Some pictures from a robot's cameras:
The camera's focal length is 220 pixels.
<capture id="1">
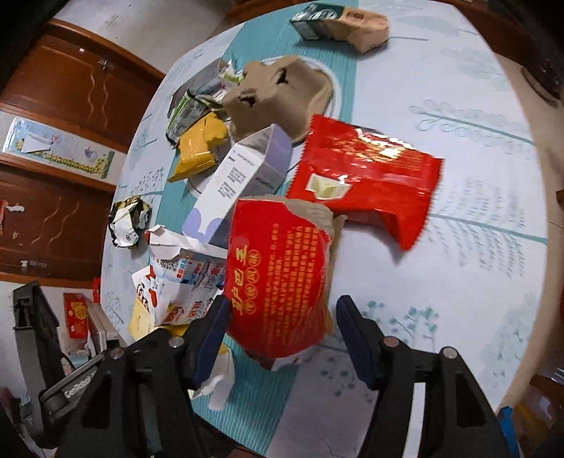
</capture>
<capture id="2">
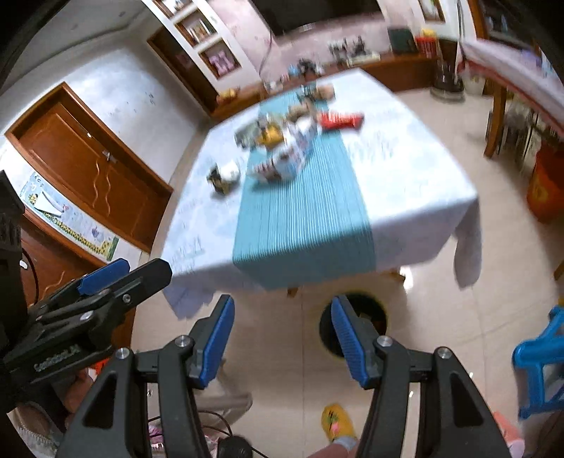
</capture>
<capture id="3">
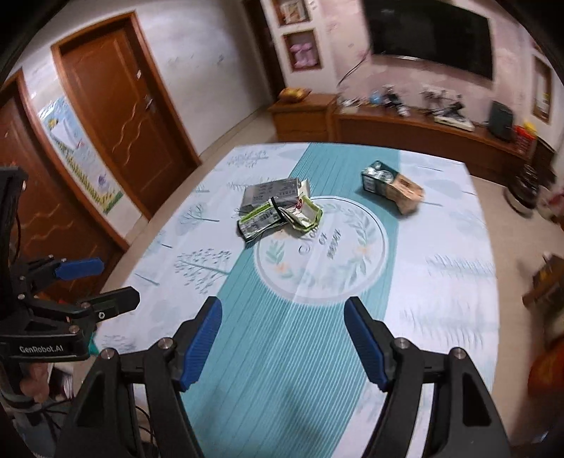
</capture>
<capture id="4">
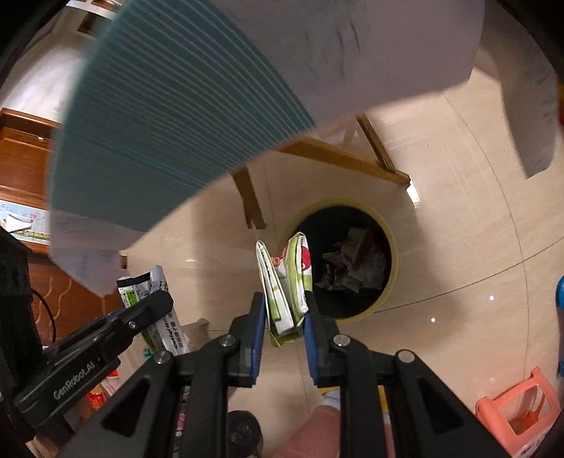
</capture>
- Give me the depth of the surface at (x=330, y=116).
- about 4.7 inches
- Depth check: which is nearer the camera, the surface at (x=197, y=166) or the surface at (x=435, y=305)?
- the surface at (x=197, y=166)
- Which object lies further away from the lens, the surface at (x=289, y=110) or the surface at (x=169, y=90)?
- the surface at (x=289, y=110)
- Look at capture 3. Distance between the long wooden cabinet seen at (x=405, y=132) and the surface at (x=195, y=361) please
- about 67.4 inches
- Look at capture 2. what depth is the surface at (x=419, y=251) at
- about 12.1 inches
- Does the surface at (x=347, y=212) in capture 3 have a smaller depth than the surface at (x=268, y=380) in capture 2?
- yes
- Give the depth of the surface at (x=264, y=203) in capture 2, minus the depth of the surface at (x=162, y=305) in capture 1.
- 10.1 inches
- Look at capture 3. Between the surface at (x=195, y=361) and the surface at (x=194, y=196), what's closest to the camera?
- the surface at (x=195, y=361)
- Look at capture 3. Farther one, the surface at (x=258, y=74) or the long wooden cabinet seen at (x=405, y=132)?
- the surface at (x=258, y=74)
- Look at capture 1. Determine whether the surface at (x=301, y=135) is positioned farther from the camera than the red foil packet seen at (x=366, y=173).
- yes
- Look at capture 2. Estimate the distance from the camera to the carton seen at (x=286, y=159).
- about 14.0 inches
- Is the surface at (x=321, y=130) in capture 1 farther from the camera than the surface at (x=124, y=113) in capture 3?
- no
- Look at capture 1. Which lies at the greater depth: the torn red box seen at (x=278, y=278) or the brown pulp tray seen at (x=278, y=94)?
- the brown pulp tray
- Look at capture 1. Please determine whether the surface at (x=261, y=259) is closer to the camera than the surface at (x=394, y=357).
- no
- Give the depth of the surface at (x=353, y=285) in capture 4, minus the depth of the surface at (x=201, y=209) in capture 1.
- 13.7 inches
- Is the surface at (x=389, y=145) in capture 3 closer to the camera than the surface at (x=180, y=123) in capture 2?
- yes
